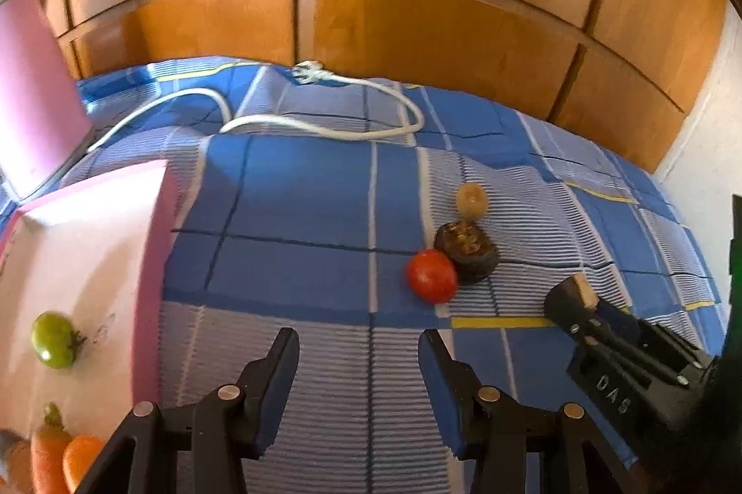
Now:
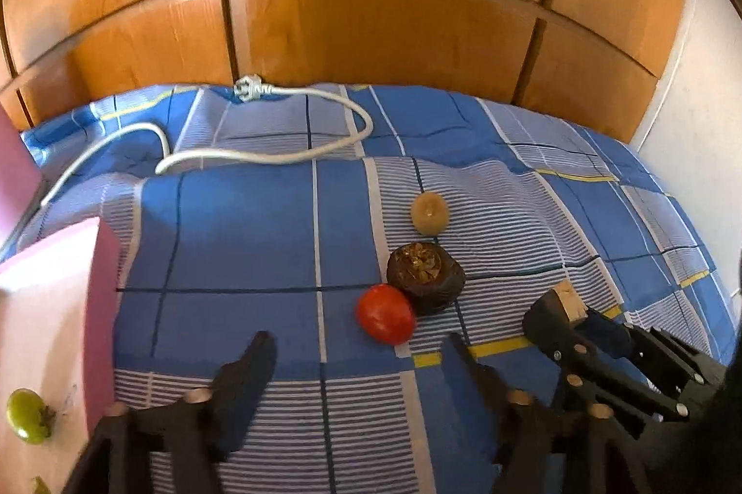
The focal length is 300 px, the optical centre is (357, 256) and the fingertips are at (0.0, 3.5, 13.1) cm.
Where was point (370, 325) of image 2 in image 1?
[417, 283]
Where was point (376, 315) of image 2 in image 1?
[424, 275]
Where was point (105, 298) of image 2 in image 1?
[163, 236]
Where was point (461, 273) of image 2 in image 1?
[496, 253]
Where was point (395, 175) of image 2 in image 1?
[442, 165]
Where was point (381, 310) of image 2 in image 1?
[428, 270]
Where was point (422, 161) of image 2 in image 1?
[466, 157]
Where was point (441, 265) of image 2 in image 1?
[481, 242]
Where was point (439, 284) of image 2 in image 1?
[480, 257]
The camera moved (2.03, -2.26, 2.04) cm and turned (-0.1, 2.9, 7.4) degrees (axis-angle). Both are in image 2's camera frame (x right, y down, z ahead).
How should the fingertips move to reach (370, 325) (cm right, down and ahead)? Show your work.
Same point in image 1: (417, 283)
Lens distortion: small
Without the rotation = (417, 283) rotated by (0.1, -2.9, -7.4) degrees = (404, 275)
Shift in y = 275 - 325 = -50 px
Pixels from centre = 275 - 256 = 19 px
Depth = (focal length * move down - pixels from centre * move ahead) / shift = (300 * (-2.26) - 19 * 2.04) / (-50) = (-678 - 38.76) / (-50) = -716.76 / (-50) = 14.3 cm
Right of the camera = (x - centre x) * depth / focal length = (370 - 357) * 14.3 / 300 = 0.6 cm
Down from the camera = (y - centre y) * depth / focal length = (325 - 256) * 14.3 / 300 = 3.3 cm
From the fingertips = (right, down, depth) - fingertips = (0.6, 3.3, 14.3) - (0.0, 3.5, 13.1) = (0.6, -0.2, 1.2) cm
Between the fingers? maybe
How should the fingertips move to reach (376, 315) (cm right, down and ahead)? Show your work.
Same point in image 1: (424, 275)
Lens distortion: small
Without the rotation = (424, 275) rotated by (0.1, -2.9, -7.4) degrees = (410, 267)
Shift in y = 267 - 315 = -48 px
Pixels from centre = 267 - 256 = 11 px
Depth = (focal length * move down - pixels from centre * move ahead) / shift = (300 * (-2.26) - 11 * 2.04) / (-48) = (-678 - 22.44) / (-48) = -700.44 / (-48) = 14.6 cm
Right of the camera = (x - centre x) * depth / focal length = (376 - 357) * 14.6 / 300 = 0.9 cm
Down from the camera = (y - centre y) * depth / focal length = (315 - 256) * 14.6 / 300 = 2.9 cm
From the fingertips = (right, down, depth) - fingertips = (0.9, 2.9, 14.6) - (0.0, 3.5, 13.1) = (0.9, -0.6, 1.5) cm
Between the fingers? no
